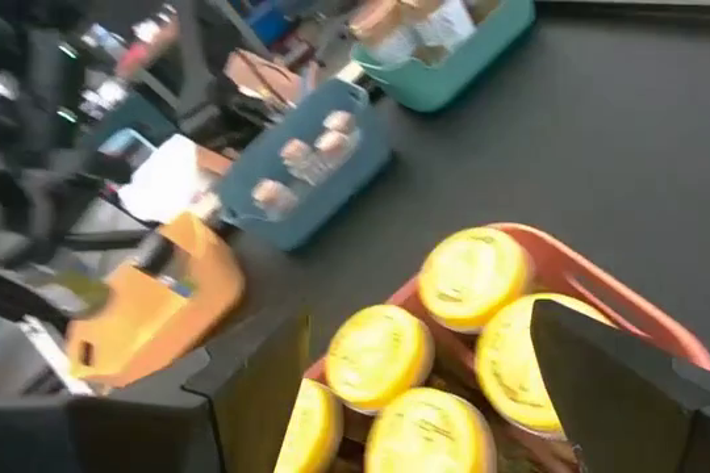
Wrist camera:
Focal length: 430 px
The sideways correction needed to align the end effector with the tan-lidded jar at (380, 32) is 1.5 cm left.
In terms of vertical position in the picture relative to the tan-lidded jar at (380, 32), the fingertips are further down.
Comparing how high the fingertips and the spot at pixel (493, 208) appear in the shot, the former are lower.
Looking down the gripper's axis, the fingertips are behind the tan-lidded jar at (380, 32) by 42.7 cm.
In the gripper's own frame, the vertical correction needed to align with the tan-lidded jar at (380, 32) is 10.5 cm up.
